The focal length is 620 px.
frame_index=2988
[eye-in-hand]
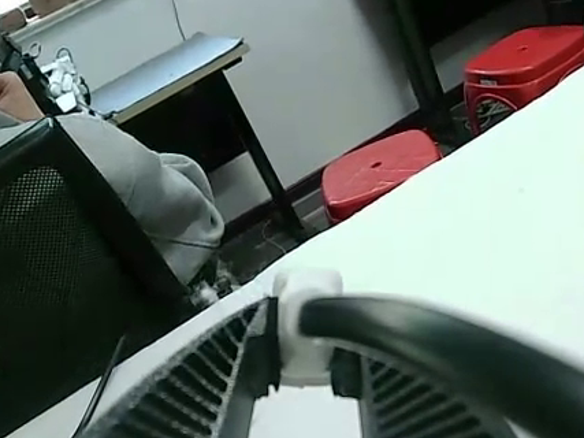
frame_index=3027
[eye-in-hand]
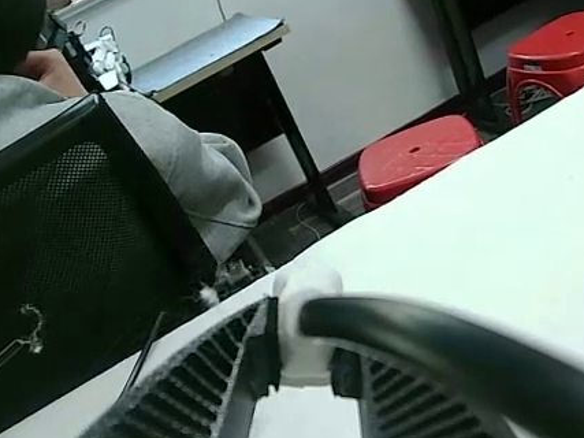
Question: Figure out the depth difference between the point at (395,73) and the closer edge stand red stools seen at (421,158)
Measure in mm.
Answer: ~658 millimetres

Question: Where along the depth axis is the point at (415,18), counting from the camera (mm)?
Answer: ~1718 millimetres

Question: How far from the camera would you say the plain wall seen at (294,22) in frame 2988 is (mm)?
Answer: ~1657 millimetres

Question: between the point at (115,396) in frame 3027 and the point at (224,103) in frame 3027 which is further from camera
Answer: The point at (224,103) in frame 3027

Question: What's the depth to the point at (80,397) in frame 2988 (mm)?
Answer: ~467 millimetres

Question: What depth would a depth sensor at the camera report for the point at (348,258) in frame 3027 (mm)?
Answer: ~467 millimetres

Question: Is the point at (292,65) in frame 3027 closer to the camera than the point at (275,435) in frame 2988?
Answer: Nope

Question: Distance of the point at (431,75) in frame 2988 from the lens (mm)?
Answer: ~1694 millimetres

